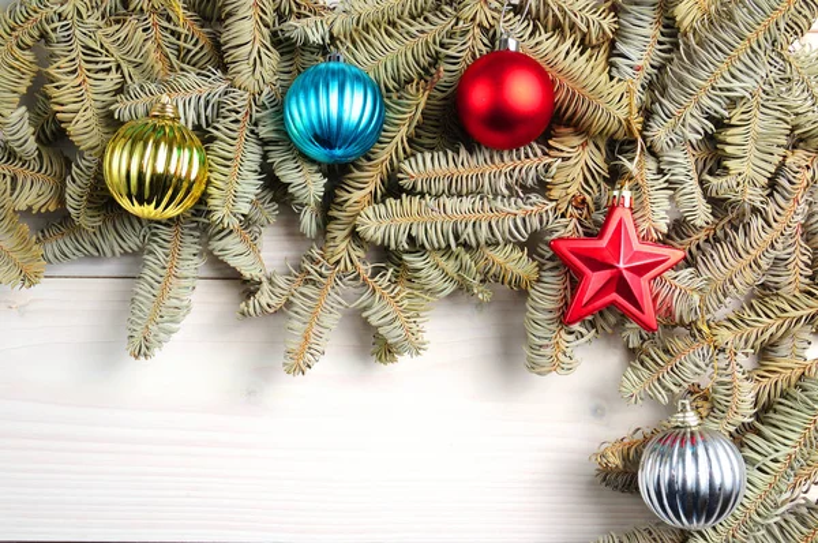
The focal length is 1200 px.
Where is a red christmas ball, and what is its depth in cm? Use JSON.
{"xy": [505, 100], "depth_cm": 66.8}
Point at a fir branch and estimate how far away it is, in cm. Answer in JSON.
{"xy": [453, 220], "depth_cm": 69.6}
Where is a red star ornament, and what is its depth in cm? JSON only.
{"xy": [615, 268], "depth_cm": 68.6}
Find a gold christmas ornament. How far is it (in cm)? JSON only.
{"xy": [156, 165], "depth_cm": 67.6}
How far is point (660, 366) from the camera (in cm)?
71.9
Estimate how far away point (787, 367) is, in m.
0.73
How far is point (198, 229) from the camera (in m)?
0.73
